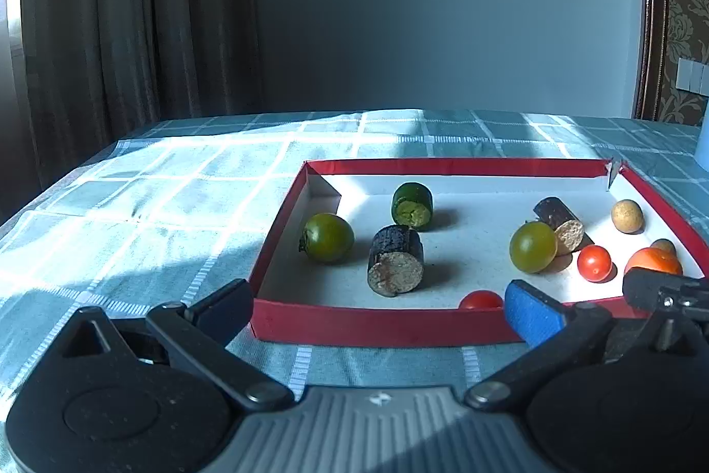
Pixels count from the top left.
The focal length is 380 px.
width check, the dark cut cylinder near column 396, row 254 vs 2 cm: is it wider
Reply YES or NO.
YES

